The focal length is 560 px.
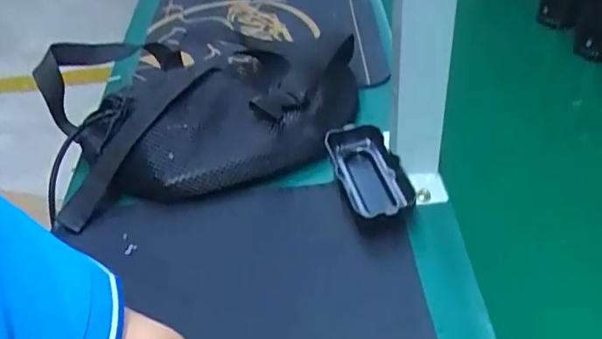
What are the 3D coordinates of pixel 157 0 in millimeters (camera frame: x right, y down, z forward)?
(-211, -250, 826)

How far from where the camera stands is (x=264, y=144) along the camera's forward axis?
50.7cm

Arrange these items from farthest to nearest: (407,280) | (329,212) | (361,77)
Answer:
(361,77)
(329,212)
(407,280)

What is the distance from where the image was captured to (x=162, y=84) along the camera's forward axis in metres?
0.565

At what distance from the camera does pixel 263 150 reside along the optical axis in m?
0.505

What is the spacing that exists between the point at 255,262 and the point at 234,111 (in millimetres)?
140

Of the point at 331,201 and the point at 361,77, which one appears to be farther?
the point at 361,77

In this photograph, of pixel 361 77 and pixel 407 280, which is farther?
pixel 361 77

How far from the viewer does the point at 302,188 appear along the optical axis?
0.496 m

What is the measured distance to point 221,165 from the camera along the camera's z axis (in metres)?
0.500

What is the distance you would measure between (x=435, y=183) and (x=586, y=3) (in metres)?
0.349

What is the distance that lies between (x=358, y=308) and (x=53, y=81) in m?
0.355

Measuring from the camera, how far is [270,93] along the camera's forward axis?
52.1cm

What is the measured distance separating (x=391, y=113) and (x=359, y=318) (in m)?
0.263

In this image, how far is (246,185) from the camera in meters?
0.499

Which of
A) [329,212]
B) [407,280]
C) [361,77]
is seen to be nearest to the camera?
[407,280]

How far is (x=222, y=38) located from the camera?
697 mm

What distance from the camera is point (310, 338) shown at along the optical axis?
0.435 meters

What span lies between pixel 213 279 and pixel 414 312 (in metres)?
0.183

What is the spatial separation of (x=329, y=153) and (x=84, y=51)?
290 millimetres

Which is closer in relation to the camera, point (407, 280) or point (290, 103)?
point (407, 280)

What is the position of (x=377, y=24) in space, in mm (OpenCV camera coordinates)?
(108, -205, 792)

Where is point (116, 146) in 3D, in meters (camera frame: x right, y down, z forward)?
(-0.168, -0.021, 0.511)
